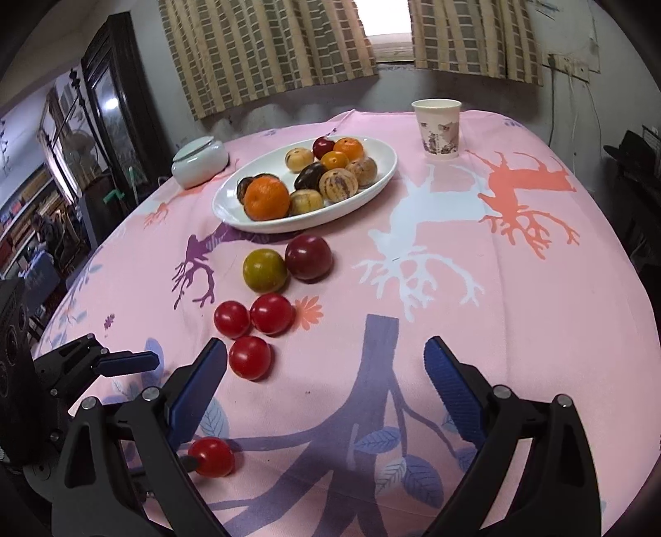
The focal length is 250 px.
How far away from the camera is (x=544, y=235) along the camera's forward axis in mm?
170

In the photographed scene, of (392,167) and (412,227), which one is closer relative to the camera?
(412,227)

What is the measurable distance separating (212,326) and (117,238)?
43.3cm

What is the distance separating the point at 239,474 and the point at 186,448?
4.9 centimetres

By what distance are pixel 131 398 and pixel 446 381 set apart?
0.849 ft

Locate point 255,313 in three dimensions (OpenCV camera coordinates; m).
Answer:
(-0.052, 0.032, 0.179)

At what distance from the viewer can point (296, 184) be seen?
0.917 feet

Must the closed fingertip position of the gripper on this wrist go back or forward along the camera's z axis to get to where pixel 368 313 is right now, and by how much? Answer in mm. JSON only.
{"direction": "forward", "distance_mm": 53}

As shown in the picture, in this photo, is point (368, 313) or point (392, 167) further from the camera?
point (392, 167)

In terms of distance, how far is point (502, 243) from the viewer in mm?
184

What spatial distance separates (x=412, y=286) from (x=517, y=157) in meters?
0.300

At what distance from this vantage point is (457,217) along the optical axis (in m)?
0.224

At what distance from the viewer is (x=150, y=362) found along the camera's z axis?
159mm

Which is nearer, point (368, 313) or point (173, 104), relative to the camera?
point (368, 313)

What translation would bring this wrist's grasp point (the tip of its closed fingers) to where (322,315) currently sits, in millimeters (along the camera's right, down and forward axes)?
(-5, -2, 61)

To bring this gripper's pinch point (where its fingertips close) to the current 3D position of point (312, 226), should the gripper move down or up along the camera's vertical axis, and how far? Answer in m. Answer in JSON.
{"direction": "up", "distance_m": 0.080}

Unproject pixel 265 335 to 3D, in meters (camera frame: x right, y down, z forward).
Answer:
(-0.048, 0.051, 0.190)

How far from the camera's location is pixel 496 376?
4.72 inches

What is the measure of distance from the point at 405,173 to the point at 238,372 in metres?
0.298

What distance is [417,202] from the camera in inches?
10.17

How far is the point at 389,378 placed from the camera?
145 mm

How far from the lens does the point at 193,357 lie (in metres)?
0.187

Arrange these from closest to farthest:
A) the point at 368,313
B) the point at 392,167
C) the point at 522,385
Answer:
the point at 522,385 → the point at 368,313 → the point at 392,167

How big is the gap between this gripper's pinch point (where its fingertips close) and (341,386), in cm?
4.4

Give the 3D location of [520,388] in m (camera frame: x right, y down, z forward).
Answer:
(0.117, 0.072, 0.108)

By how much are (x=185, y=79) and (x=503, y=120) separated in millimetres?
1333

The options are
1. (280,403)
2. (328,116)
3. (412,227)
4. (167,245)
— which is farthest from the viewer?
(328,116)
